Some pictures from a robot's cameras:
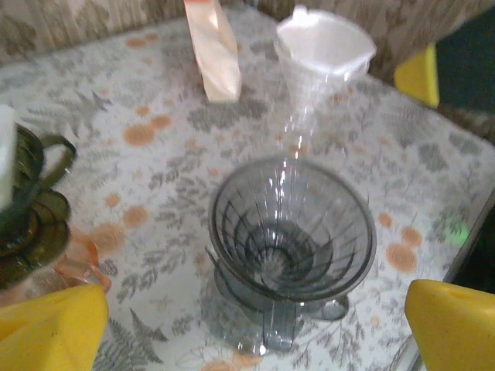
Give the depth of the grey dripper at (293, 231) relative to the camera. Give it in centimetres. 24.3 cm
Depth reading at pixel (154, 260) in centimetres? 33.6 cm
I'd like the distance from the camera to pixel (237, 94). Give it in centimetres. 52.1 cm
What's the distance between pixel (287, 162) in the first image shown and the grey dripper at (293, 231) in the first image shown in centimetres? 6.0 cm
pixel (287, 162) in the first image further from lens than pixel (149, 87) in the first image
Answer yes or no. no
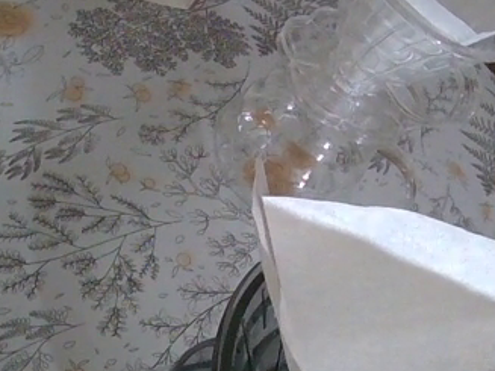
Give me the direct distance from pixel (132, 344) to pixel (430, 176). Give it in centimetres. 30.3 cm
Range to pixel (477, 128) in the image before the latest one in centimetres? 60.6 cm
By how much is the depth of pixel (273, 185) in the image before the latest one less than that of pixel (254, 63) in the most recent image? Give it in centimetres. 25.3 cm
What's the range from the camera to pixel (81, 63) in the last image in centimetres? 40.0 cm
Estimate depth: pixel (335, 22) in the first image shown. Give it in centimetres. 34.8 cm
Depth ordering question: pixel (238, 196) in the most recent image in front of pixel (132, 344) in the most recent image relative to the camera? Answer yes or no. no
